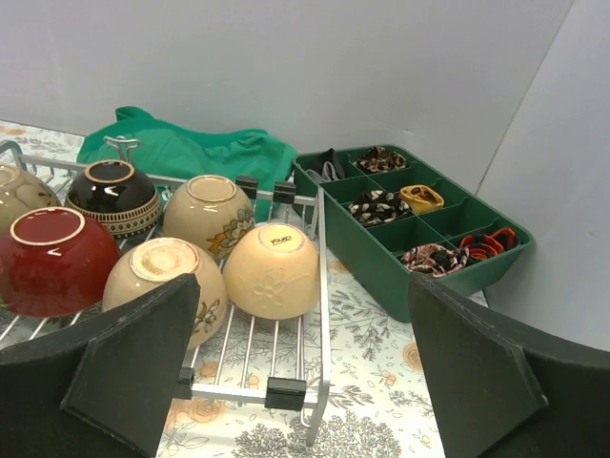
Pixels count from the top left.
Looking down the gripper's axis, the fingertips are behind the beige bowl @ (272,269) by 0.126 m.
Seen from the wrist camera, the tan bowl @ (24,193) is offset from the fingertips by 0.298 m left.
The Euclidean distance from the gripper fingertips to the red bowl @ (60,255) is 0.280 m.
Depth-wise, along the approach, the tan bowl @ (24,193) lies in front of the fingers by 0.203 m.
